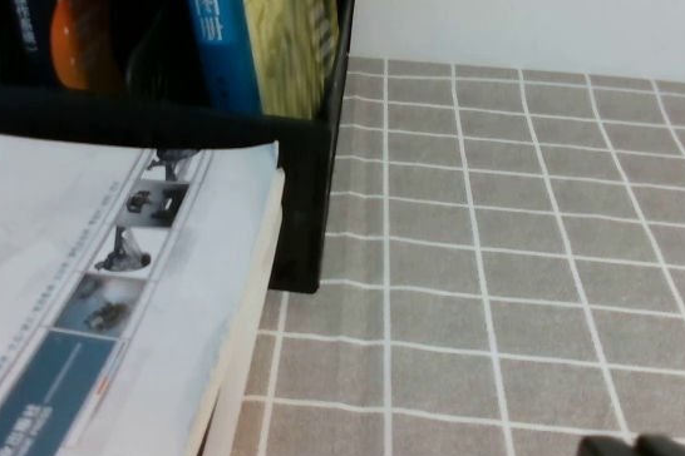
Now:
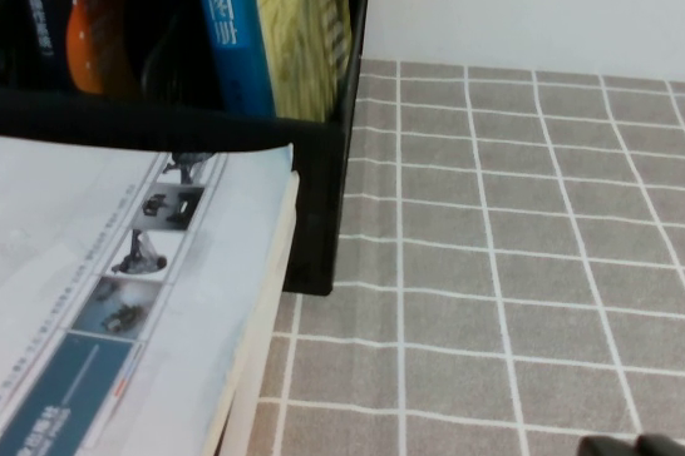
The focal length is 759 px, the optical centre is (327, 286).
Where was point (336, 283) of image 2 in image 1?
[323, 281]
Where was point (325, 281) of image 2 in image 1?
[311, 279]
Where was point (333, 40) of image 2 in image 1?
[320, 37]
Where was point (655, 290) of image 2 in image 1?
[640, 288]
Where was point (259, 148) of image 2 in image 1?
[244, 145]
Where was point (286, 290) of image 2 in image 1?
[272, 287]
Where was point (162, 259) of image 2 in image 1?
[146, 257]
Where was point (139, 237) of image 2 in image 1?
[123, 234]
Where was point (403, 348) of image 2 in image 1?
[389, 346]
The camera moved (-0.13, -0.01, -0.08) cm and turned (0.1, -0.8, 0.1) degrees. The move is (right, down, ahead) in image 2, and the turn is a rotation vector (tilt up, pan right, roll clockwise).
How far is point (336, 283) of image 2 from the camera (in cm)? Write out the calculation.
In image 1: (323, 281)
Lens distortion: small
Without the rotation = (323, 281) rotated by (-0.1, 0.8, -0.1) degrees = (334, 282)
Parallax in x = 334 - 336 = -2 px, too small to triangulate
Depth by eye ~ 37.0 cm
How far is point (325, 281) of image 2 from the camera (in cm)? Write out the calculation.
In image 1: (311, 279)
Lens distortion: small
Without the rotation = (311, 279) rotated by (-0.1, 0.8, -0.1) degrees = (322, 280)
Parallax in x = 322 - 325 = -3 px, too small to triangulate
Depth by eye ~ 35.8 cm
